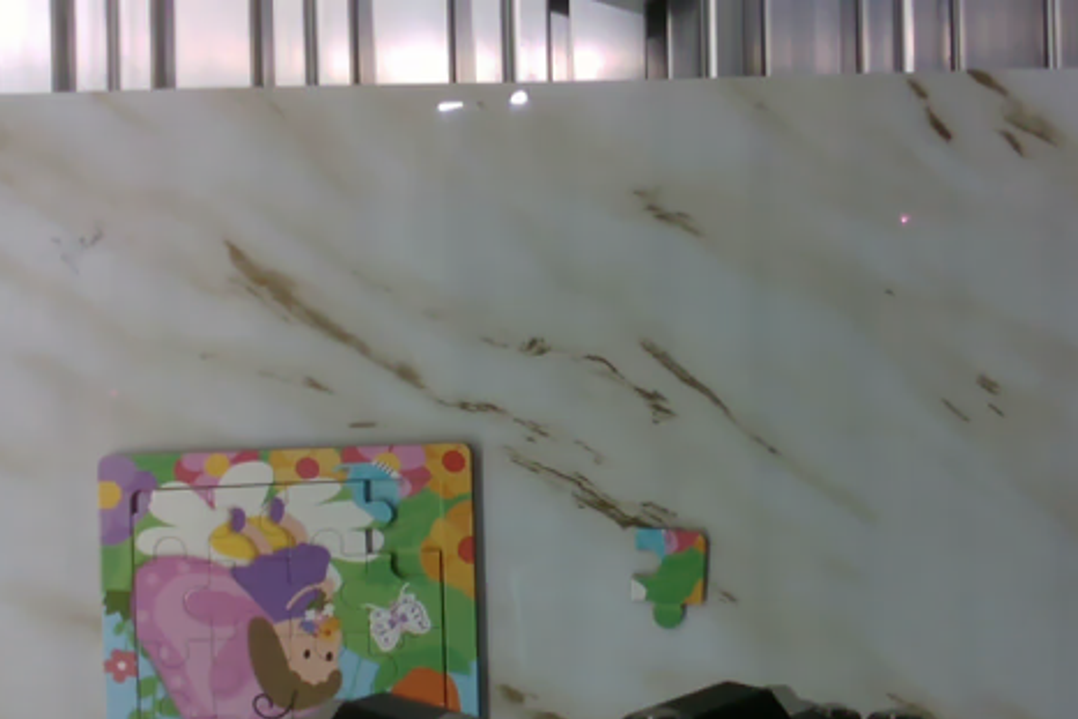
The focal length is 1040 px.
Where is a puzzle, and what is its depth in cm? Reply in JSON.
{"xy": [288, 556], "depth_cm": 42.1}
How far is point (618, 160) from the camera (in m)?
0.43
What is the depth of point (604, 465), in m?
0.43
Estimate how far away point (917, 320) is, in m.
0.43
